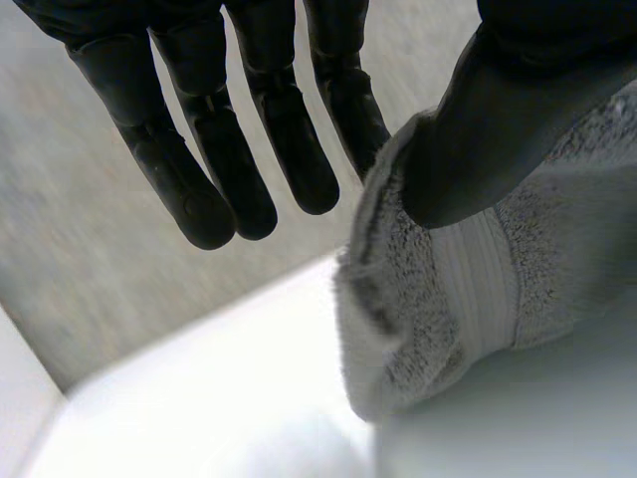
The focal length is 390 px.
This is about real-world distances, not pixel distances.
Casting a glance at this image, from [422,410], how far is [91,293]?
542 millimetres

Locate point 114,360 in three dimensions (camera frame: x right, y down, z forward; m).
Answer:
(-0.332, 0.193, 0.630)

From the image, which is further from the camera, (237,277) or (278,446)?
(237,277)

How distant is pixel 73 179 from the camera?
1.889 ft

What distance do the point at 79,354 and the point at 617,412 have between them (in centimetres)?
67.9

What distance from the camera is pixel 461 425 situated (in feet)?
0.83

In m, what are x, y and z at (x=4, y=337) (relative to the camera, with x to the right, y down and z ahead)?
(-0.439, 0.132, 0.540)

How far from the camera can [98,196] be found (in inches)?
23.22

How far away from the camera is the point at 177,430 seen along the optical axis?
1.231 feet

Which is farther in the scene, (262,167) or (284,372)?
(262,167)

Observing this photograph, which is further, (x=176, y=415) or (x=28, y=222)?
(x=28, y=222)

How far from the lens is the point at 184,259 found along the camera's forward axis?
64.3 cm

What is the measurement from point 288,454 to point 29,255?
1.686 ft

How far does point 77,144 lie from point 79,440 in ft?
1.31

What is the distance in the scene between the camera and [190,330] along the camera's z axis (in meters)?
0.64

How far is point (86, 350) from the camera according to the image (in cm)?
61.4

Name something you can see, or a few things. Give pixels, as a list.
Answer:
- towel (448, 299)

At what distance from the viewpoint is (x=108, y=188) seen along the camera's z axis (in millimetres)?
593
